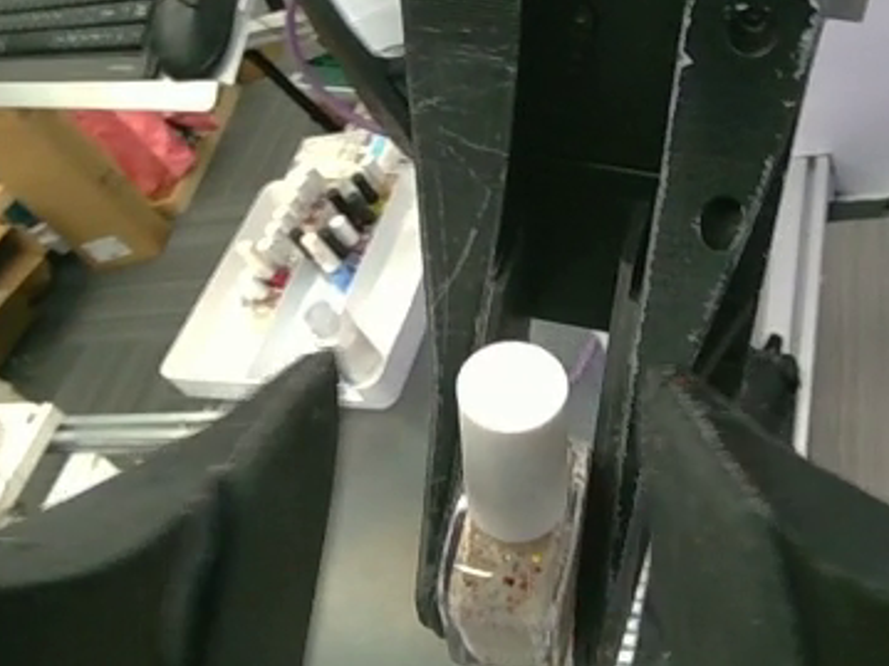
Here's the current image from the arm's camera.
Up or down: where is the white cap at (x=511, y=389) in the image relative to the small bottle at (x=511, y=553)?
=> up
With the gripper fingers opening to 1 inch, is the white cap at (x=511, y=389) too wide to fit between them? Reply YES or NO.
=> NO
